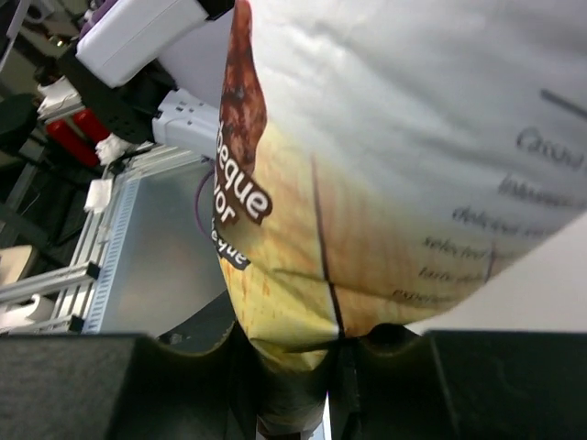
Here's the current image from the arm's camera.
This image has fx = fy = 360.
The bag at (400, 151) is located 9.8cm from the end effector's fingertips.
